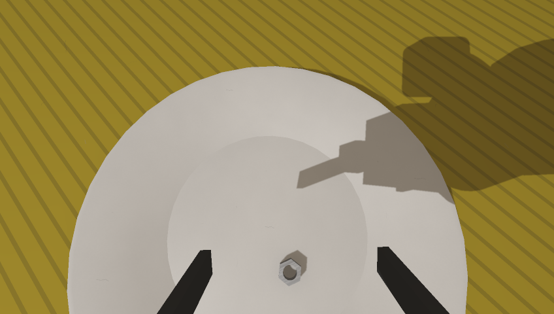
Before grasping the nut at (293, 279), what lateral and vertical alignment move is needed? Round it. 0.00 m right, 0.04 m down.
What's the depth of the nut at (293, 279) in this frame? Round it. 0.13 m.
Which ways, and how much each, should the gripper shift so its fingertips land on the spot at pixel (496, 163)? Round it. 0.15 m right, 0.02 m up, 0.08 m forward.
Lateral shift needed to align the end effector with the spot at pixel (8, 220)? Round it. 0.20 m left.
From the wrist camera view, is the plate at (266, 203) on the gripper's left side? Yep.
